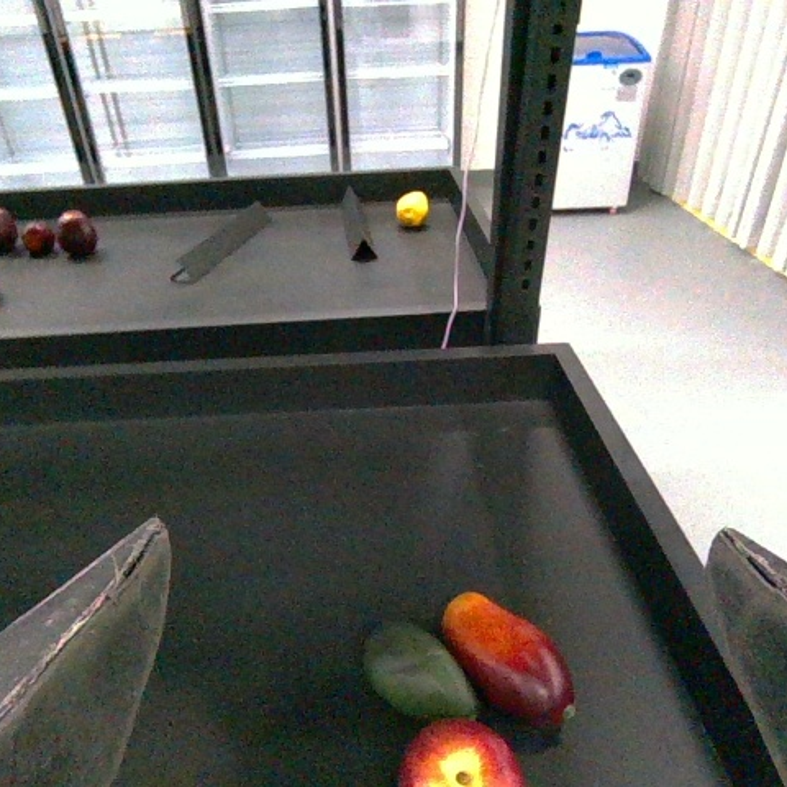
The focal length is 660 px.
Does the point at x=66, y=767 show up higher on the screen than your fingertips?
No.
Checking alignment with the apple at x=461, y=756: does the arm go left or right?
Right.
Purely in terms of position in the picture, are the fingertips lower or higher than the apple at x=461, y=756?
Higher.
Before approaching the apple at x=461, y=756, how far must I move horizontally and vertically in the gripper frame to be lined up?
0.040 metres right / 0.327 metres down.
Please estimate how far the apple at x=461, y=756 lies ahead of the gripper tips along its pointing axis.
0.165 metres.
